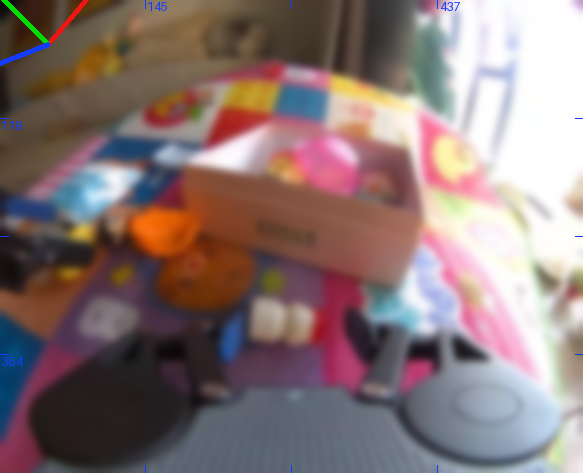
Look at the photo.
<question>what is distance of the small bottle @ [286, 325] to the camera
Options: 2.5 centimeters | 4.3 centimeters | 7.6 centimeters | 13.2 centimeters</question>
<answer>13.2 centimeters</answer>
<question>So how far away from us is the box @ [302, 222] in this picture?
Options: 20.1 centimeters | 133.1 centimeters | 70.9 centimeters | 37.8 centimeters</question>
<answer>20.1 centimeters</answer>
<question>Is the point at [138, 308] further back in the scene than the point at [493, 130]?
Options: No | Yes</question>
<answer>No</answer>
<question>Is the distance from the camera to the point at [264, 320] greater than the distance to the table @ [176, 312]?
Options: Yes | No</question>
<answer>No</answer>
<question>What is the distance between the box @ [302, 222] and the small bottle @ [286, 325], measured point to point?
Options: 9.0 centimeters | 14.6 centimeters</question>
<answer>9.0 centimeters</answer>
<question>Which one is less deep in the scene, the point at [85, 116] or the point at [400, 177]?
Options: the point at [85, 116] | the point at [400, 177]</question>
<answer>the point at [400, 177]</answer>
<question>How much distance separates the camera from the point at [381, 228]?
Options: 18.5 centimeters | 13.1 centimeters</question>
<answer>18.5 centimeters</answer>
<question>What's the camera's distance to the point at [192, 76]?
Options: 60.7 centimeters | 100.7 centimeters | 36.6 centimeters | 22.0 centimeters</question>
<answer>100.7 centimeters</answer>
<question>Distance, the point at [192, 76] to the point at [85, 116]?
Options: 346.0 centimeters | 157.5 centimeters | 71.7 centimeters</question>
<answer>71.7 centimeters</answer>
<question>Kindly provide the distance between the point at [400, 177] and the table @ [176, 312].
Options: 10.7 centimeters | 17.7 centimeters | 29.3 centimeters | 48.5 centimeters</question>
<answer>29.3 centimeters</answer>
